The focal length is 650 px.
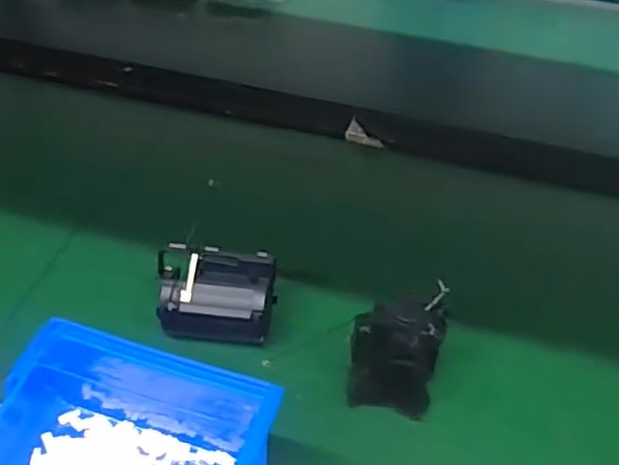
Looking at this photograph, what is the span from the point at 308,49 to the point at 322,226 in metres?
0.28

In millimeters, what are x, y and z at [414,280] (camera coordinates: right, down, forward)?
(95, 42, 584)

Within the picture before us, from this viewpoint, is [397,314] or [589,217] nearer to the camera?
[397,314]

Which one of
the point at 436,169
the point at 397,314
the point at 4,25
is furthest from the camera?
the point at 4,25

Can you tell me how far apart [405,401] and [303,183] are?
0.788 ft

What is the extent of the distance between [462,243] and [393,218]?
65mm

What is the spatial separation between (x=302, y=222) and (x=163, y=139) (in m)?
0.14

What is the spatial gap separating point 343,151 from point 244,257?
0.690 ft

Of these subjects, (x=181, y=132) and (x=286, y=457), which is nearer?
(x=286, y=457)

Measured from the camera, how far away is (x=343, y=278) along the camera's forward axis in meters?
0.58

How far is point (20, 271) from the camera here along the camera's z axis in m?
0.46

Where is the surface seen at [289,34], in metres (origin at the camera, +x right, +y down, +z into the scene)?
(-0.023, -0.230, 0.749)

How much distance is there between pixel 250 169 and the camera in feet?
1.77

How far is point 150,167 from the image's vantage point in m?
0.50

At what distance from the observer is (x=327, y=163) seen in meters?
0.57

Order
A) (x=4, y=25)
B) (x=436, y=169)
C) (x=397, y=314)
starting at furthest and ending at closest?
(x=4, y=25)
(x=436, y=169)
(x=397, y=314)

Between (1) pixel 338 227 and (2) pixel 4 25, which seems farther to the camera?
(2) pixel 4 25

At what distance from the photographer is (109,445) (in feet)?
1.12

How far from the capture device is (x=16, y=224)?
1.546 ft

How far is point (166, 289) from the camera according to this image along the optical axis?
0.39m

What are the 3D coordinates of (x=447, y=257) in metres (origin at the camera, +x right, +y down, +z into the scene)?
(0.124, 0.021, 0.581)

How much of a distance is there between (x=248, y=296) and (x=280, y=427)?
0.246 feet

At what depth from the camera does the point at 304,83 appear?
2.567ft
